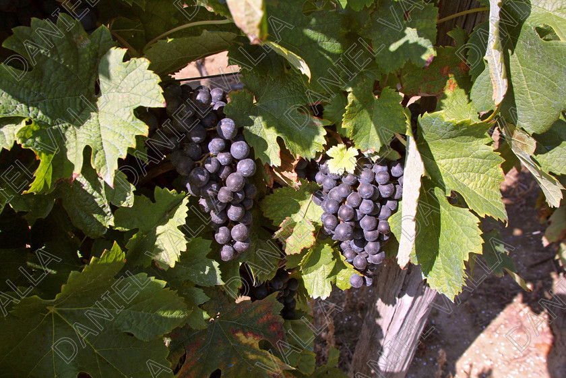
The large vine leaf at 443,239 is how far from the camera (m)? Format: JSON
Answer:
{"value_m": 0.460}
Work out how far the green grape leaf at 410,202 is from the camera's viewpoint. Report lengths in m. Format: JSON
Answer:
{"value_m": 0.421}
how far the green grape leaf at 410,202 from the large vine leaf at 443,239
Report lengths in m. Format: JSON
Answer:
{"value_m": 0.063}
